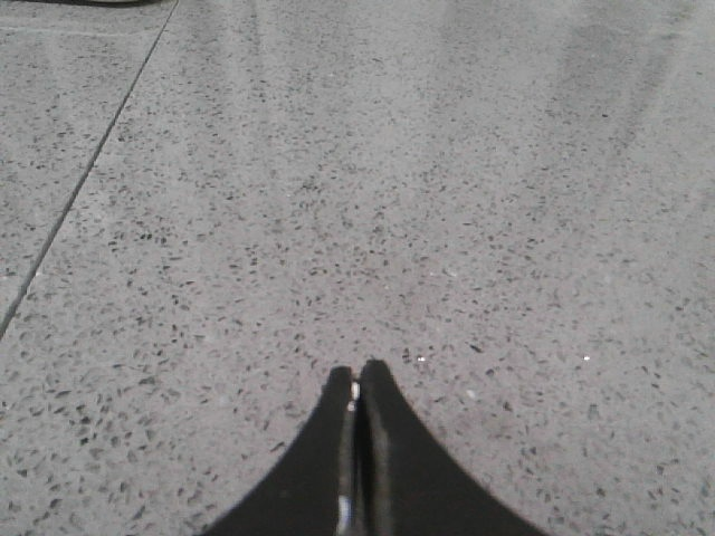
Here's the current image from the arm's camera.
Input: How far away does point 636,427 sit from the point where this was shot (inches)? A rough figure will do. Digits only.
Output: 6
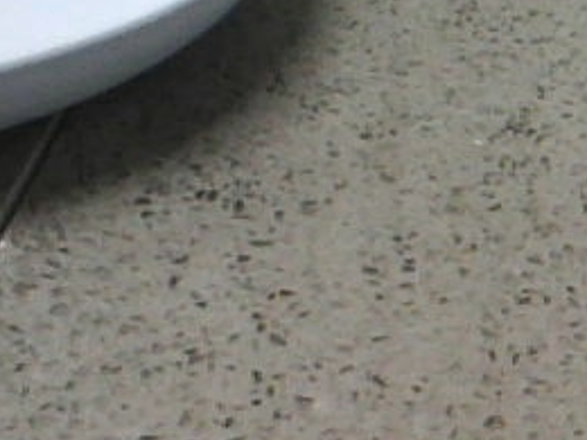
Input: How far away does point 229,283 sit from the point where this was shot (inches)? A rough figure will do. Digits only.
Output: 7
